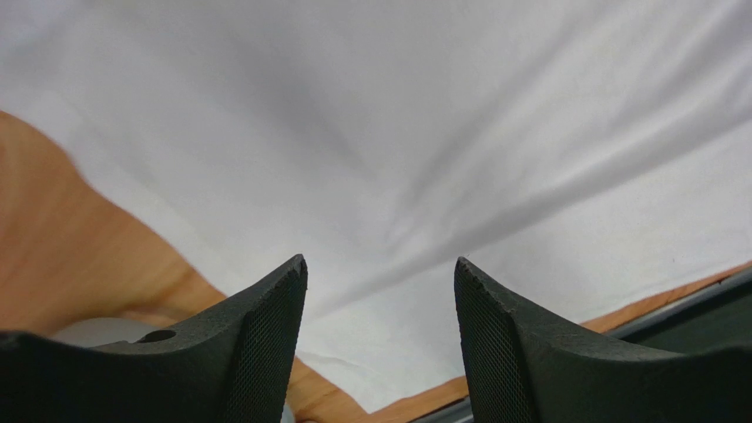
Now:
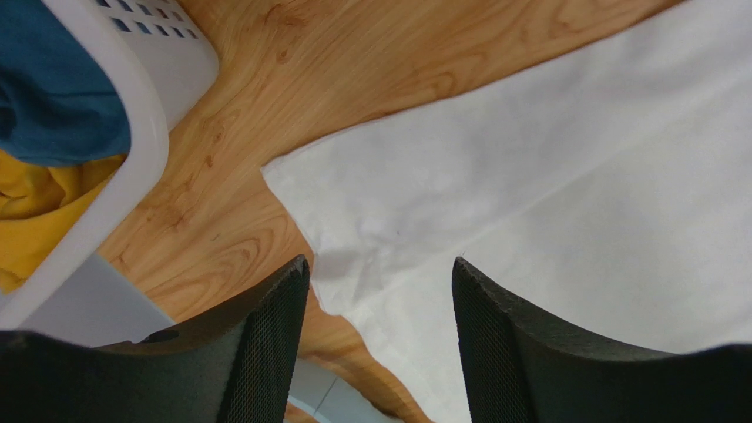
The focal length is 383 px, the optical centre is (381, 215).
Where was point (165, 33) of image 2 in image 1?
out of view
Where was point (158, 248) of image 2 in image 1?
out of view
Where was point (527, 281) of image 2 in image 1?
[339, 154]
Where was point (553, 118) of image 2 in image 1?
out of view
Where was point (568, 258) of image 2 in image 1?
[375, 114]
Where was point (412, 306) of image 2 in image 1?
[221, 216]
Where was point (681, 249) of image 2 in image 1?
[490, 80]
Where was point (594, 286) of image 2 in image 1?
[413, 147]
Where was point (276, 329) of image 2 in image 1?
on the gripper
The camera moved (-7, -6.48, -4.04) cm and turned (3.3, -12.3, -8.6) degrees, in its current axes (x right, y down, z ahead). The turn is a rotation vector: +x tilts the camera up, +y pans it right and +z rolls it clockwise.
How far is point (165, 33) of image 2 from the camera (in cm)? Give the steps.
Same point in image 1: out of view, so can't triangulate
Depth by eye: about 17.8 cm
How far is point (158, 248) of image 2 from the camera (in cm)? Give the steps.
Same point in image 1: out of view, so can't triangulate
Depth by eye: about 32.5 cm
